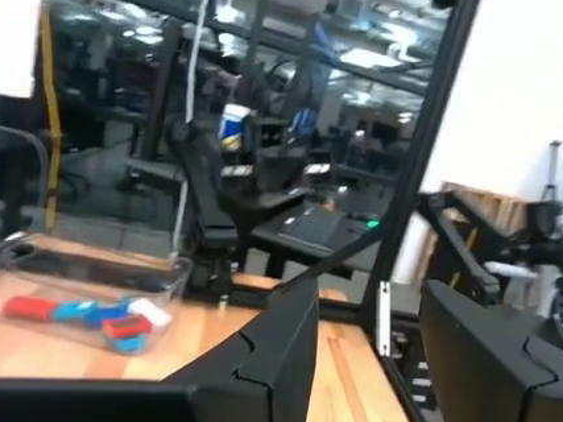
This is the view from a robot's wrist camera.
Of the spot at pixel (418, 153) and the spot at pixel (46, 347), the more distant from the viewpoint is the spot at pixel (418, 153).
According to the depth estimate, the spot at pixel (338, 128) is 3771 mm from the camera.
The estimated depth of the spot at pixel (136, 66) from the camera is 3439 mm.
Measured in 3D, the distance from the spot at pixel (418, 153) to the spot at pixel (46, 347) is 693 mm.
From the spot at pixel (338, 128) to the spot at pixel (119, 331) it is 3335 mm.
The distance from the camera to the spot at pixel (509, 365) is 60 mm.
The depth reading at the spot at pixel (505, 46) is 3161 mm.
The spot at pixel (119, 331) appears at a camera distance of 649 mm.
